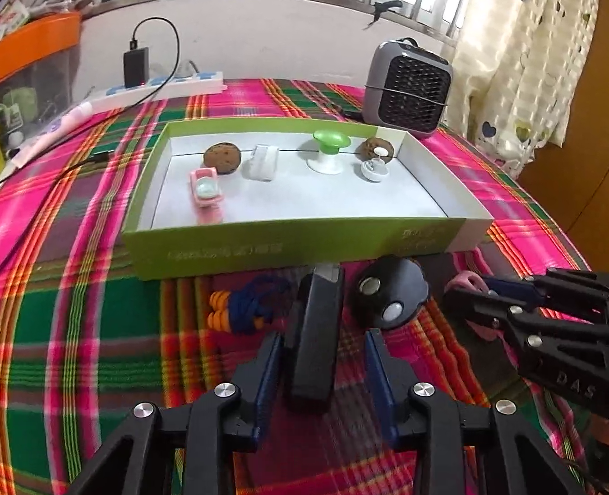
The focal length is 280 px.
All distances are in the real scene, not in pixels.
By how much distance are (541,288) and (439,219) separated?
0.082 metres

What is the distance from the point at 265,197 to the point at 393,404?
6.48 inches

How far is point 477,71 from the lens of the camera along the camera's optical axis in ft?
1.793

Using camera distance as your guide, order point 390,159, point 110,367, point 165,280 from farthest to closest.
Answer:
point 390,159 → point 165,280 → point 110,367

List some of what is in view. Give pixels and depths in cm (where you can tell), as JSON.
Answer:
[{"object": "orange-and-blue cord toy", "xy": [242, 307]}, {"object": "grey heater", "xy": [408, 90], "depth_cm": 29.9}, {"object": "power strip", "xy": [166, 92], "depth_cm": 35.2}, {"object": "green-topped stand", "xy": [329, 154], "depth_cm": 23.0}, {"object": "box", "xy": [278, 248], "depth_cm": 14.3}]

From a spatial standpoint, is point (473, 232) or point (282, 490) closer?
point (282, 490)

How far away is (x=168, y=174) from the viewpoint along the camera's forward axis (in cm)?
20.7

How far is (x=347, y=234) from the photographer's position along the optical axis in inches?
5.79

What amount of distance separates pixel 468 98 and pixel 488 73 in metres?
0.105

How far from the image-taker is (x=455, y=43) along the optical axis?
52.0cm

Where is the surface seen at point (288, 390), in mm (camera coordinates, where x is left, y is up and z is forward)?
(7, -55, 97)

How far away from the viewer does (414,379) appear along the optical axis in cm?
7.9

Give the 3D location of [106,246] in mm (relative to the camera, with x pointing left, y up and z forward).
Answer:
(131, 3, 149)

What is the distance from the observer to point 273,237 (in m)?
0.136

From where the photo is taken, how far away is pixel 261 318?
127mm

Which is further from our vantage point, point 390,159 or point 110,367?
point 390,159

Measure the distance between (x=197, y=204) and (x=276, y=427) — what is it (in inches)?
5.05

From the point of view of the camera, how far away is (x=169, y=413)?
66 millimetres
